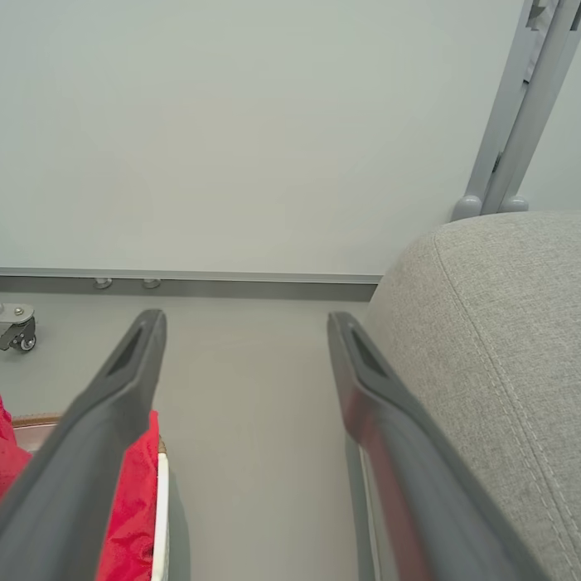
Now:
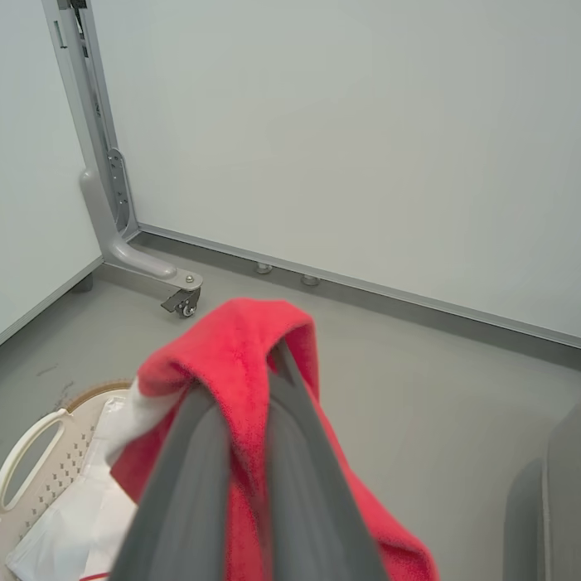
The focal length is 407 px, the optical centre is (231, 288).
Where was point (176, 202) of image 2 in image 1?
out of view
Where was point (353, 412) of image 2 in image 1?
[205, 392]
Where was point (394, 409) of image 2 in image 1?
[241, 378]
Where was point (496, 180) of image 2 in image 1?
[267, 158]
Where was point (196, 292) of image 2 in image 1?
[29, 323]
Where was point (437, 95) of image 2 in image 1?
[197, 92]
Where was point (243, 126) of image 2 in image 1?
[32, 147]
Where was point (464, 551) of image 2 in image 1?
[315, 480]
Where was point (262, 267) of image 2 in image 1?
[101, 282]
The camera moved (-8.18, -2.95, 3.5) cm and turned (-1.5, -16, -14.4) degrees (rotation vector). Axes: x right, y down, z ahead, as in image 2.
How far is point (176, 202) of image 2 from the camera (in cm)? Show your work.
Same point in image 1: out of view, so can't triangulate
Depth by eye ≈ 80.6 cm
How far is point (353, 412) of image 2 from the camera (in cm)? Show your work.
Same point in image 1: (205, 392)
Lens distortion: small
Corrected for the turn = (205, 392) rotated by (1.5, 16, 14.4) degrees = (294, 387)
Disparity in x = 294 − 353 = -59 px
Pixels from centre = 294 − 231 = 63 px
Depth = (focal length × move right − pixels from centre × move ahead) ÷ disparity = (407 × (-8.18) − 63 × 3.5) ÷ (-59) = (-3329.26 − 220.5) ÷ (-59) = -3549.76 ÷ (-59) = 60.2 cm
